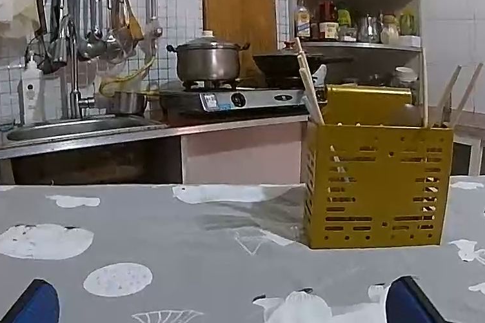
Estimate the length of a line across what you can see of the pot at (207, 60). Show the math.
True size ≈ 23.8 cm
Edges: (177, 60), (240, 58)
Size in pixels = √((240 − 177)² + (60 − 58)²) = 63 px
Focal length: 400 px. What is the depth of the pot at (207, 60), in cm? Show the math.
Distance from the camera = focal length × true size ÷ size in pixels = 400 × 23.8 ÷ 63 = 151.1 cm
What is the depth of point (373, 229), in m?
0.39
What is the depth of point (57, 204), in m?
0.51
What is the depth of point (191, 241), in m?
0.42
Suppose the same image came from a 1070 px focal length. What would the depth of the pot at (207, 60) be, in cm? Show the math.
Distance from the camera = focal length × true size ÷ size in pixels = 1070 × 23.8 ÷ 63 = 404.2 cm
